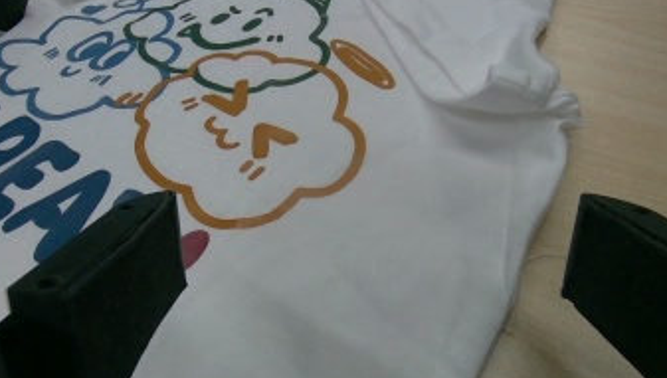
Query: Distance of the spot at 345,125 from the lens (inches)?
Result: The camera sees the spot at 345,125 at a depth of 6.5 inches.
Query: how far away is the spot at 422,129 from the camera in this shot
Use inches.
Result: The z-distance from the camera to the spot at 422,129 is 6.3 inches.
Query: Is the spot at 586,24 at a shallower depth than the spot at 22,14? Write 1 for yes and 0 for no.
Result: 1
